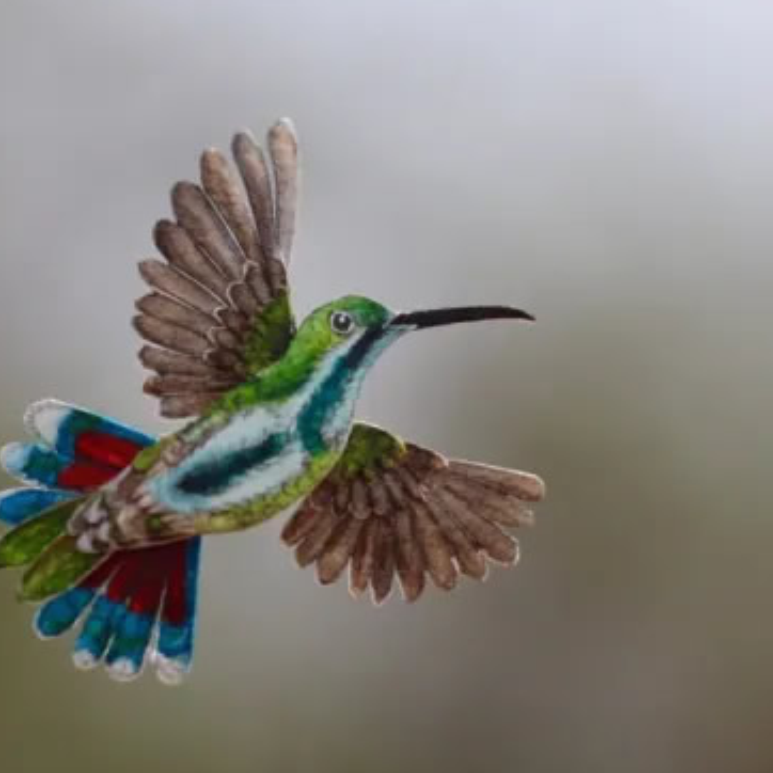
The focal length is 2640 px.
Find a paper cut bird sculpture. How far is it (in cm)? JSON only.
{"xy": [240, 440], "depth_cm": 29.4}
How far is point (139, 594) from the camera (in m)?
0.309
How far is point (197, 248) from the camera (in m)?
0.303
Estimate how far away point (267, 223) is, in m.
0.302
